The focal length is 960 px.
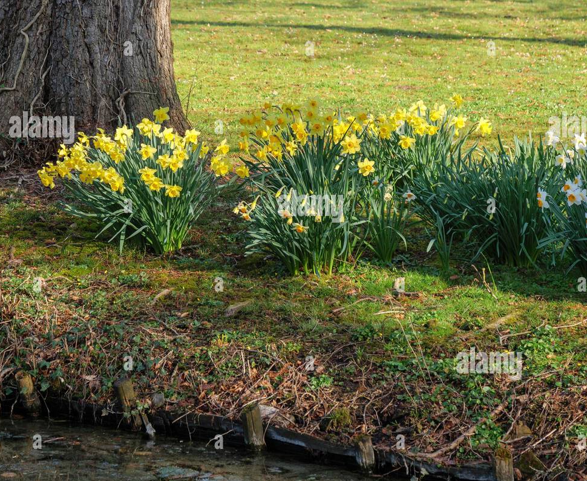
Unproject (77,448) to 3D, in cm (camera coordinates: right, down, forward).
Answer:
(-117, 112, 520)

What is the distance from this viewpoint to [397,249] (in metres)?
6.82

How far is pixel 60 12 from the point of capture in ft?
26.1

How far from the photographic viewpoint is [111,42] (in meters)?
8.05

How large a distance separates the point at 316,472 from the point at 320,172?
2.16m

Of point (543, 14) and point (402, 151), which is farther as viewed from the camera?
point (543, 14)

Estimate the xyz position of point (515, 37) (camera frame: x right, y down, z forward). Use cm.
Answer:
(373, -341, 1600)

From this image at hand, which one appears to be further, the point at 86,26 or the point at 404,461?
the point at 86,26

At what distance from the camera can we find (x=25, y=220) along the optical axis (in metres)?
7.44

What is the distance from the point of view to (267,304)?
6030 mm

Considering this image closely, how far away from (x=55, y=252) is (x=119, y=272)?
62 cm

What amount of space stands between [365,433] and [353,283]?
1563 mm

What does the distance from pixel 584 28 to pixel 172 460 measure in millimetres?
13648

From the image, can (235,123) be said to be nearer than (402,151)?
No

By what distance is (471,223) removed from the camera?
6.58 metres

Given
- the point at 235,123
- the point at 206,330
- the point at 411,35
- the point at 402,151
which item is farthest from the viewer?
the point at 411,35

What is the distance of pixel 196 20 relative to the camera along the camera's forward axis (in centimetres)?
1685

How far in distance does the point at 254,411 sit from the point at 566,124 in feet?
21.7

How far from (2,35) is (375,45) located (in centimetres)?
829

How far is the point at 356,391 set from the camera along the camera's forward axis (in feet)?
17.1

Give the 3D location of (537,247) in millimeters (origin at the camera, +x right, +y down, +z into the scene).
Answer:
(1600, 48, 6246)

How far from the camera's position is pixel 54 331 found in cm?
584

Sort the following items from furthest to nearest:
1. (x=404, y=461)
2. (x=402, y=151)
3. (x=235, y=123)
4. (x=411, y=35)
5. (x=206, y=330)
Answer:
(x=411, y=35) → (x=235, y=123) → (x=402, y=151) → (x=206, y=330) → (x=404, y=461)
